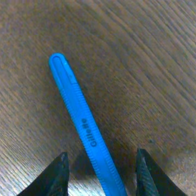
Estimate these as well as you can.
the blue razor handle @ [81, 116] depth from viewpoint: 3.6 in
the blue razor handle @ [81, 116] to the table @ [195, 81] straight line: 2.8 in
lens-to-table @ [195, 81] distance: 4.2 in
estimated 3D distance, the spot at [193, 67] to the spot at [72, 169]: 3.7 in
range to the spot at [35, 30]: 4.1 in
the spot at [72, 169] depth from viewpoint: 4.0 in
